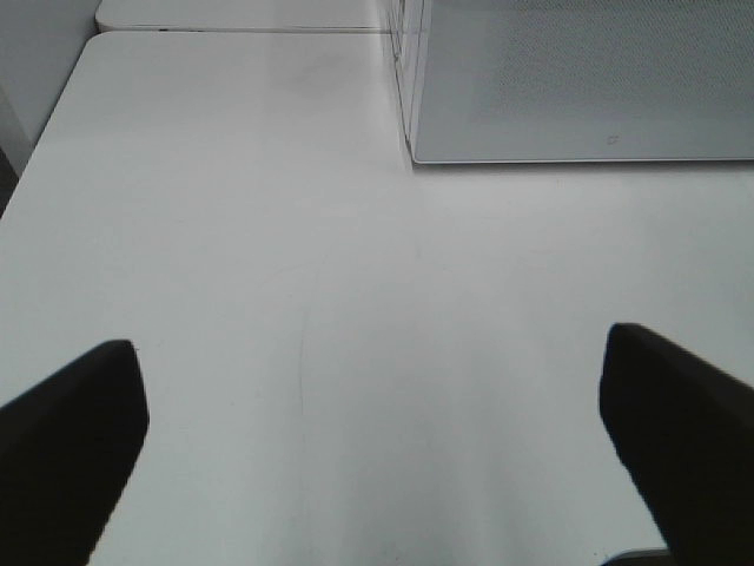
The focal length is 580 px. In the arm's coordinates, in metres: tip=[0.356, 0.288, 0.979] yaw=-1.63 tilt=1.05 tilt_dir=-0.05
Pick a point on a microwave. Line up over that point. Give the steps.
Microwave: at (507, 79)
Where the gripper would land: below the image
Offset right in the image ≈ 0.110 m
Offset up in the image ≈ 0.364 m
Image right, in the arm's axes = (cos(yaw), sin(yaw)) = (cos(-1.63), sin(-1.63)) = (-0.059, -0.998)
Image up, in the arm's axes = (-sin(yaw), cos(yaw)) = (0.998, -0.059)
Move = offset right * image right + offset up * image up = 0.110 * (-0.059, -0.998) + 0.364 * (0.998, -0.059) = (0.357, -0.131) m
Goal = tip + move = (0.356, 0.288) + (0.357, -0.131) = (0.713, 0.157) m
Length of the move = sqrt(0.357^2 + (-0.131)^2) = 0.380 m
Lined up already (within 0.02 m)? 0.380 >= 0.02, so no
